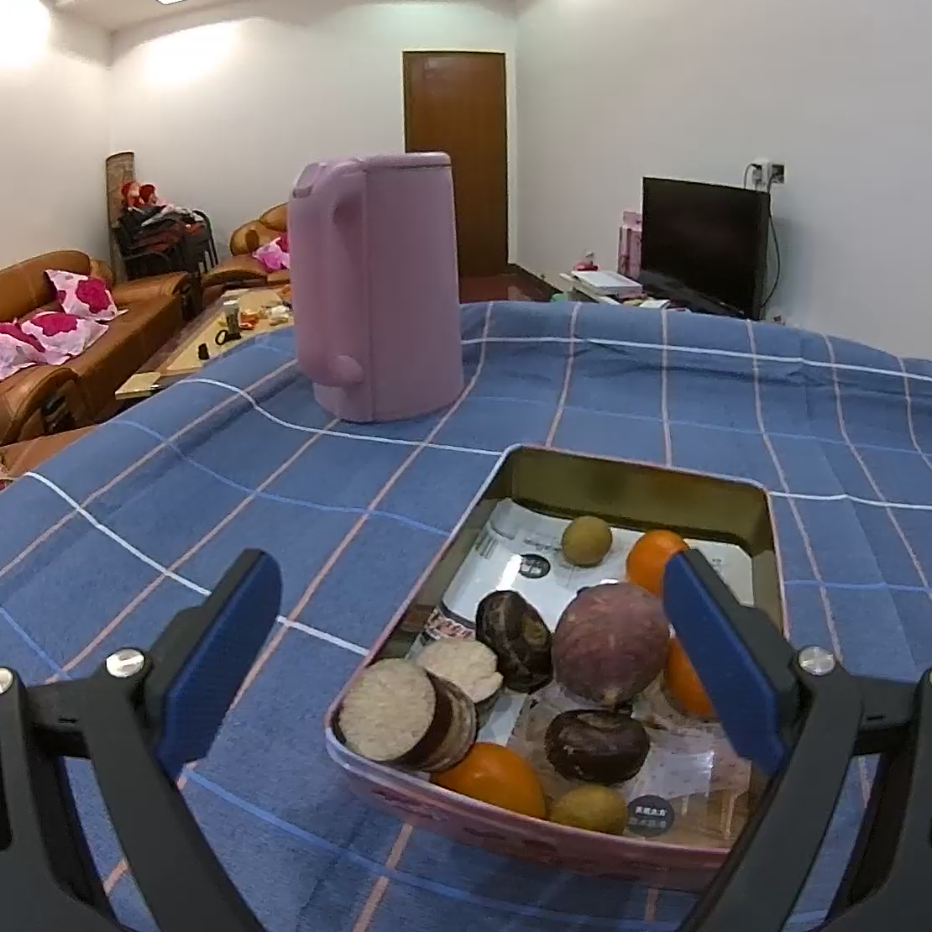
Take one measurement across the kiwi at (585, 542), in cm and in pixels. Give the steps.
Actual span: about 2.7 cm
Endpoints: (578, 566), (594, 517)
Span in the image = sqrt((594 - 578)^2 + (566 - 517)^2) = 52 px
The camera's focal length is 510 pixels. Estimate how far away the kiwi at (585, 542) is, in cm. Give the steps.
Distance from the camera = focal length * actual span / span in the image = 510 * 2.7 / 52 = 26.5 cm
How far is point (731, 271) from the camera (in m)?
1.594
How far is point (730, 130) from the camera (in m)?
1.593
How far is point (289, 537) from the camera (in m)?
0.282
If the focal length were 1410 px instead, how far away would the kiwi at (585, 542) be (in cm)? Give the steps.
Distance from the camera = focal length * actual span / span in the image = 1410 * 2.7 / 52 = 73.2 cm
